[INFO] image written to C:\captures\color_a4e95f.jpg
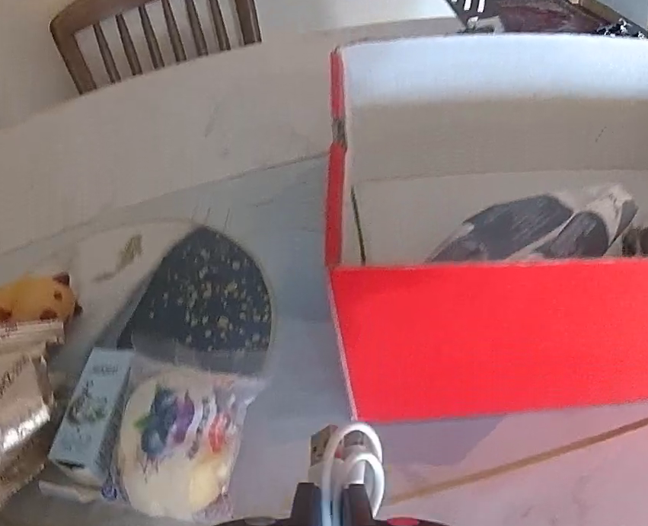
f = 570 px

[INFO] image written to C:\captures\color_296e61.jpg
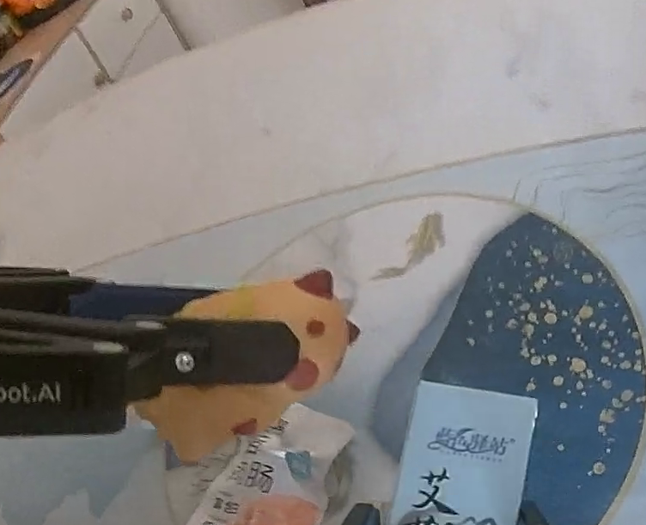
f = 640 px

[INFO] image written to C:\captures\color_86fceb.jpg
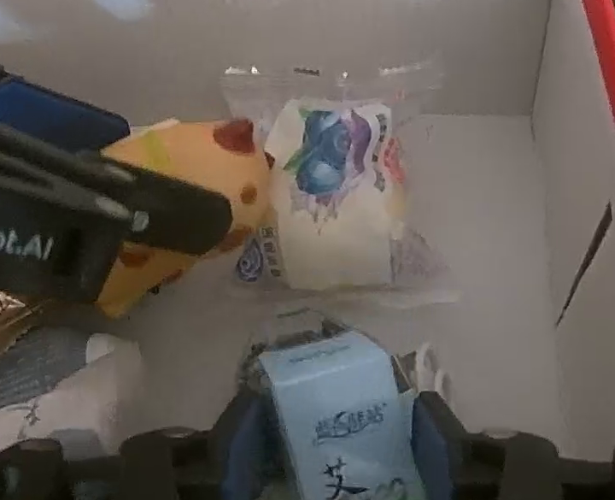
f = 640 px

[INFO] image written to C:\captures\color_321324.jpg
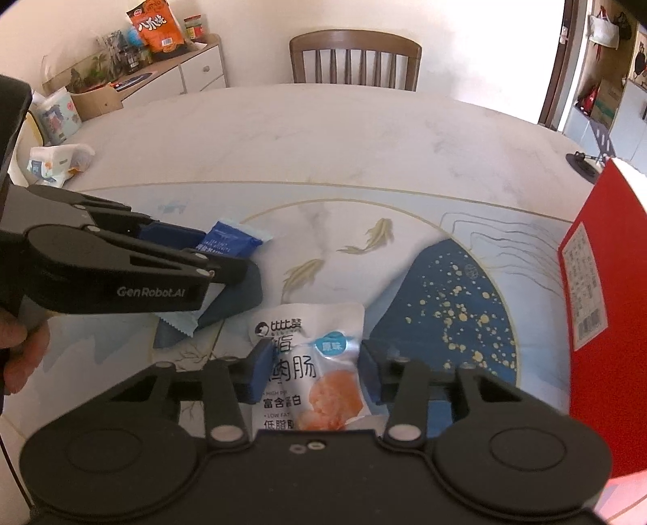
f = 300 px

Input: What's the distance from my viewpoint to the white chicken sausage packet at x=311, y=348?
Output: 12.9 cm
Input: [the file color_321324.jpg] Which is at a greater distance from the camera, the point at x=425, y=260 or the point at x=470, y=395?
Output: The point at x=425, y=260
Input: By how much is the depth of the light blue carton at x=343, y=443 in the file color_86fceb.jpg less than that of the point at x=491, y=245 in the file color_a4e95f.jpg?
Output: 14.0 cm
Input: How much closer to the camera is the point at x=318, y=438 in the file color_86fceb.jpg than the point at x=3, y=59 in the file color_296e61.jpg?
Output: 83.4 cm
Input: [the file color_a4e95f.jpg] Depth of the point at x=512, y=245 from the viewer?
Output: 26.1 cm
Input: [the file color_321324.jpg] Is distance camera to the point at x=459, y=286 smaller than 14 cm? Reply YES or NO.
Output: NO
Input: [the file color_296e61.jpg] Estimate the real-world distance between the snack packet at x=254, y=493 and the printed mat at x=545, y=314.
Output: 14.6 cm
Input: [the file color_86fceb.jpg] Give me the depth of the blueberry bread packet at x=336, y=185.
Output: 18.7 cm
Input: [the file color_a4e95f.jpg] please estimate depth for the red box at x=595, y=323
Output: 19.4 cm
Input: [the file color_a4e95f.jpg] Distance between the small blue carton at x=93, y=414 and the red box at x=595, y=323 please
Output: 22.3 cm
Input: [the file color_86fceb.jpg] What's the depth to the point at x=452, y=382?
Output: 19.5 cm
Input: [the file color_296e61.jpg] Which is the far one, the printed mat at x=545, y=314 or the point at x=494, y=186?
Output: The point at x=494, y=186
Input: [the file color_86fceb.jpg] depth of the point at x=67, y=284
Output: 10.3 cm
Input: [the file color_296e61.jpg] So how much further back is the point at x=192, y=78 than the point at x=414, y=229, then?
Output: 23.9 cm
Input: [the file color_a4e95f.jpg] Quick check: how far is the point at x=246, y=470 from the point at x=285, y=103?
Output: 34.5 cm
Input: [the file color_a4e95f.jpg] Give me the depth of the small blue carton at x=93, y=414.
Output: 24.6 cm
